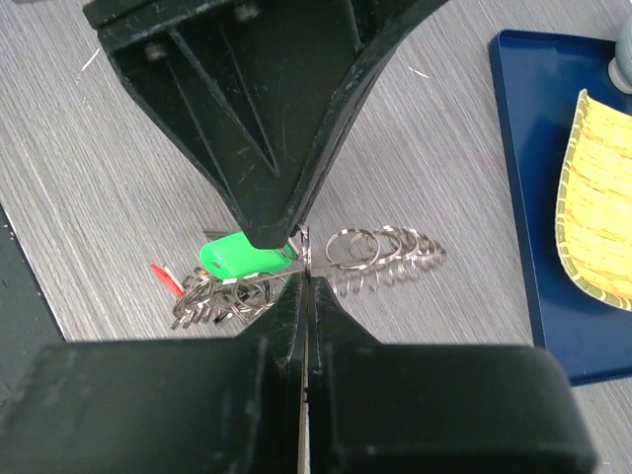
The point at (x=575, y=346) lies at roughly 37.0 cm from the camera.
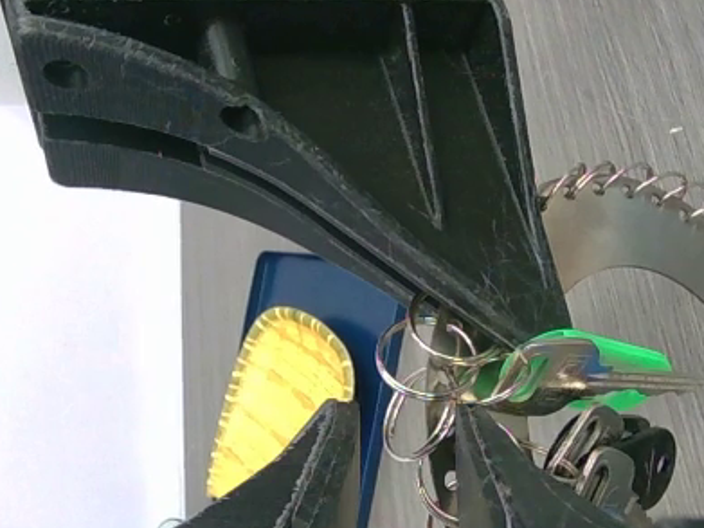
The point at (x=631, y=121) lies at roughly 47.8 cm from the camera.
